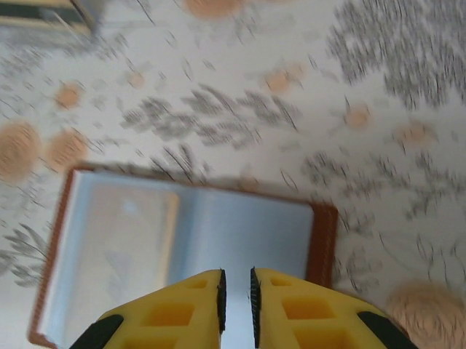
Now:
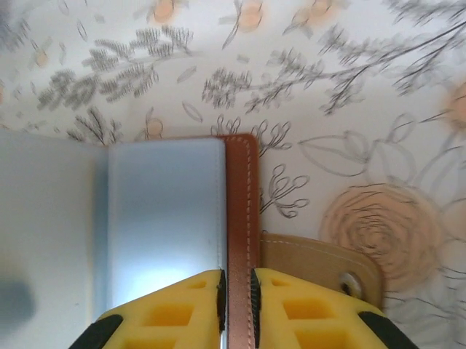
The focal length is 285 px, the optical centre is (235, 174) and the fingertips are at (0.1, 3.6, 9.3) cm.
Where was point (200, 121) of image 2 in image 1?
[296, 191]
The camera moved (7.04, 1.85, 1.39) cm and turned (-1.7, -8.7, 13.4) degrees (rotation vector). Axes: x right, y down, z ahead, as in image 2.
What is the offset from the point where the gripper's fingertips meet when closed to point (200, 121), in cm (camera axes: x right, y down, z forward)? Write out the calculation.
In image 1: (296, 191)
Lens distortion: small
With the camera's turn undone = (296, 191) rotated by (1.7, 8.7, -13.4) degrees = (344, 163)
Disparity in x = 344 - 200 = 144 px
Pixels from centre = 344 - 235 = 109 px
Depth = (focal length * move right - pixels from centre * move ahead) / disparity = (285 * 7.04 - 109 * 1.39) / 144 = (2006.4 - 151.51) / 144 = 1854.89 / 144 = 12.9 cm
Right of the camera = (x - centre x) * depth / focal length = (200 - 235) * 12.9 / 285 = -1.6 cm
Down from the camera = (y - centre y) * depth / focal length = (121 - 174) * 12.9 / 285 = -2.4 cm
Offset = (right, down, depth) - fingertips = (-1.6, -2.4, 12.9) - (0.1, 3.6, 9.3) = (-1.7, -6.0, 3.6) cm
Is that point where the fingertips would close? no
